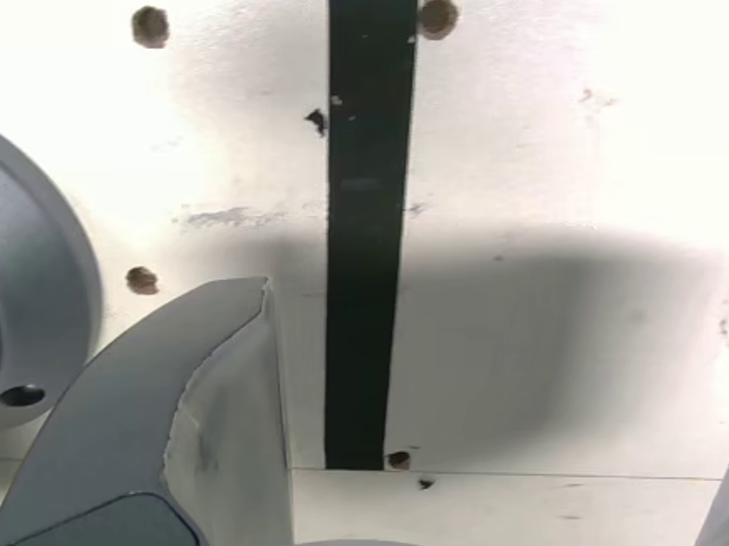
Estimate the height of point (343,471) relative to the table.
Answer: Its height is 0 mm.
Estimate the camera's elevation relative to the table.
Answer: The camera is at 163 mm.
